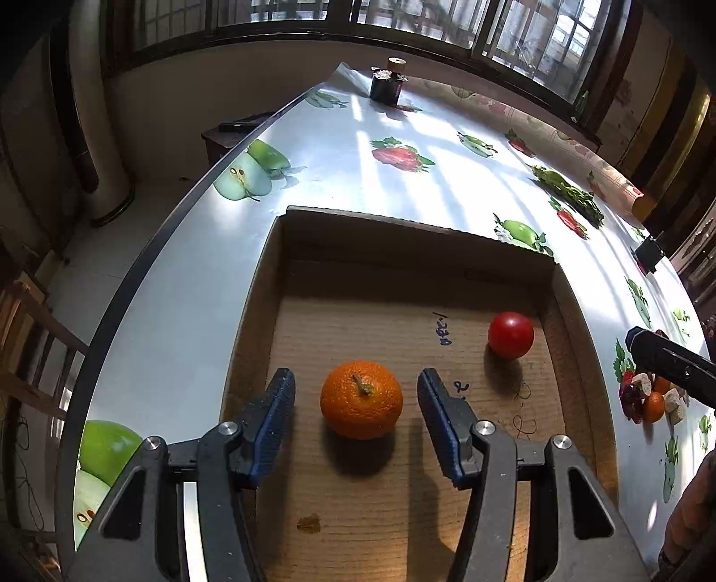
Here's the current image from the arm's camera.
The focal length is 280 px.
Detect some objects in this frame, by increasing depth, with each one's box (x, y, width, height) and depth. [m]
1. red tomato: [488, 312, 46, 47], 0.137 m
2. cardboard box: [222, 207, 396, 375], 0.165 m
3. green leafy vegetable: [532, 166, 72, 62], 0.327 m
4. dark glass bottle: [370, 57, 38, 50], 0.380 m

